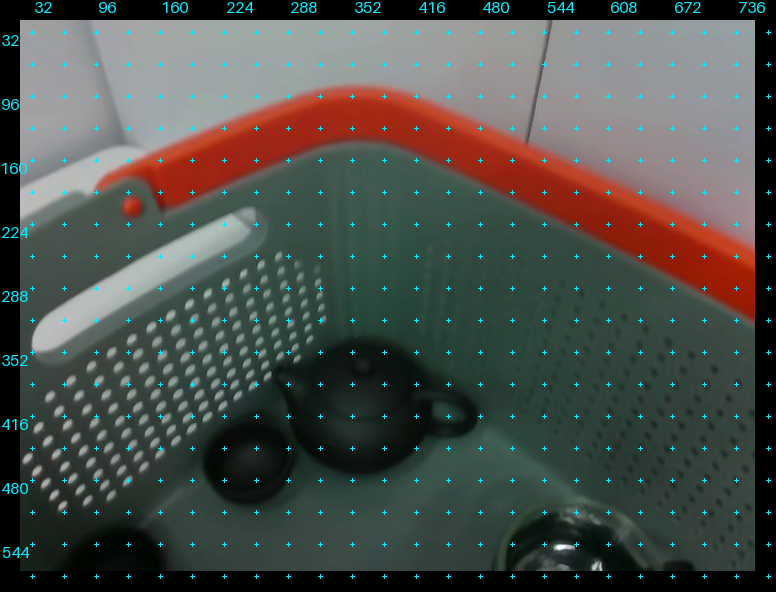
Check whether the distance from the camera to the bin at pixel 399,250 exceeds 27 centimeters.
yes
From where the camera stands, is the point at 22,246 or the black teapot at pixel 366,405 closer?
Should be the point at 22,246.
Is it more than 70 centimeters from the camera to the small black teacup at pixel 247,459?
no
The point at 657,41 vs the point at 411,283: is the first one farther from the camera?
no
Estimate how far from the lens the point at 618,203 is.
I'd say 27.2 centimeters.
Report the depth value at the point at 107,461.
About 33.7 centimeters.
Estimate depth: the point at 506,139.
I'd estimate 30.0 centimeters.
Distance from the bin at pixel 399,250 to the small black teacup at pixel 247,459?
It's about 14.4 centimeters.
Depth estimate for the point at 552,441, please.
I'd estimate 37.9 centimeters.
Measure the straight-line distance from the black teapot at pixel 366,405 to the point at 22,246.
18.5 centimeters
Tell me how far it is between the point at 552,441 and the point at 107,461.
My estimate is 22.7 centimeters.
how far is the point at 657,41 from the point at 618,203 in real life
Looks like 6.6 centimeters.
